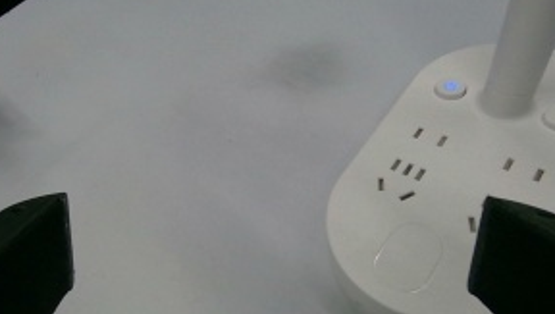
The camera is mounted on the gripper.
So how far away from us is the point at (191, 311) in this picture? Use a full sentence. Measured from the camera, the point at (191, 311) is 22.1 cm away.
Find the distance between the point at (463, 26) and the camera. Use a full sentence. From the viewpoint of this photo, the point at (463, 26) is 31.9 cm away.
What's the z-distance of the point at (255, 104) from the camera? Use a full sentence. Looking through the camera, the point at (255, 104) is about 30.9 cm away.
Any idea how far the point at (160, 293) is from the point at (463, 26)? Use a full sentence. As the crow flies, the point at (160, 293) to the point at (463, 26) is 27.6 cm.
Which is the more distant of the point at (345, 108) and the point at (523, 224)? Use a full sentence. In this photo, of the point at (345, 108) and the point at (523, 224), the more distant one is the point at (345, 108).
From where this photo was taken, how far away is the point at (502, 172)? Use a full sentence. Looking through the camera, the point at (502, 172) is about 20.9 cm away.
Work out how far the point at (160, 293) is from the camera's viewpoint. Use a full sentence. The distance between the lens and the point at (160, 293) is 23.1 cm.
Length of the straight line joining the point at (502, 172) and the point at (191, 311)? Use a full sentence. The distance from the point at (502, 172) to the point at (191, 311) is 16.9 cm.
